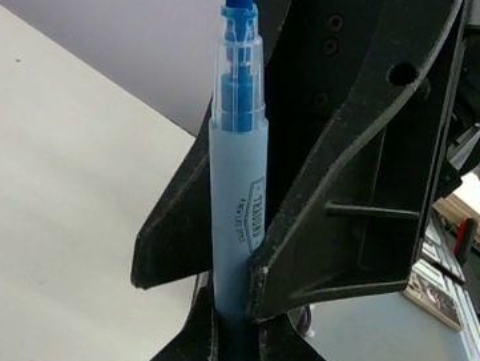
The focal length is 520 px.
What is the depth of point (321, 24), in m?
0.176
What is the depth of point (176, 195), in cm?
12.9
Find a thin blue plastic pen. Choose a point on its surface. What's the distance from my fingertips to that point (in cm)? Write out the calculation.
Where the fingertips would meet: at (239, 299), depth ≈ 14.9 cm
Thin blue plastic pen: at (240, 124), depth ≈ 9.7 cm
Ahead = object depth - fingertip depth = 9.7 - 14.9 = -5.2 cm
Right of the fingertips ≈ 0.1 cm
Down from the fingertips ≈ -3.9 cm
Distance = √(ahead² + right² + down²) = √((-5.2)² + 0.1² + (-3.9)²) = 6.5 cm
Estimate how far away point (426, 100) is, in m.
0.158
